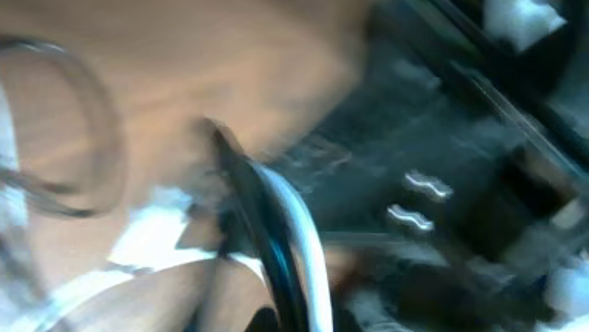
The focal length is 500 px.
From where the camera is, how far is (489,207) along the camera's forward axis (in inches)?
7.00

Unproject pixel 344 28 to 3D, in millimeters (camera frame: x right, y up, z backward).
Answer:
(48, 132, -479)

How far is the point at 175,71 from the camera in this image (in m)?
0.344

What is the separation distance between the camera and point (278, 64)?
41.4 cm

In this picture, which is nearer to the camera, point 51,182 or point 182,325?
point 51,182

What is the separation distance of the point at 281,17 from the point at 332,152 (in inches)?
10.76

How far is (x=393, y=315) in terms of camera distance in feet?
1.383

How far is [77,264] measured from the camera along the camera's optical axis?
0.955ft

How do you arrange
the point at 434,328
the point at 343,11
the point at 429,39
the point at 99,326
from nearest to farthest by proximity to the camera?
1. the point at 429,39
2. the point at 99,326
3. the point at 434,328
4. the point at 343,11

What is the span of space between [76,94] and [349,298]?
0.891 feet

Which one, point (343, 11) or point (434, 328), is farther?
point (343, 11)

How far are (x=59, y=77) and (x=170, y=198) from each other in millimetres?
101

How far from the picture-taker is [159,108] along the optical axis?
33.5 centimetres

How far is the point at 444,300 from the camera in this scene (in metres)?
0.386

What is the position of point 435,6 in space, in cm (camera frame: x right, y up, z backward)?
(4.7, 5.2, -16.3)

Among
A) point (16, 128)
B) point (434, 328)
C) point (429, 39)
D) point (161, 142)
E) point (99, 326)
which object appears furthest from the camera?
point (434, 328)

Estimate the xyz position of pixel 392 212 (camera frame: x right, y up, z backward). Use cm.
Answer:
(3.5, -1.6, -17.7)

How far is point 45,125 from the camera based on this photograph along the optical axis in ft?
0.928

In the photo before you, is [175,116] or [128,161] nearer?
[128,161]

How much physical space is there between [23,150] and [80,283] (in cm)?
8.2

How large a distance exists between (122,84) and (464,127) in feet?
0.744

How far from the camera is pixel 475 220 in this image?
180 millimetres

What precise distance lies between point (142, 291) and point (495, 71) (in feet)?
0.820
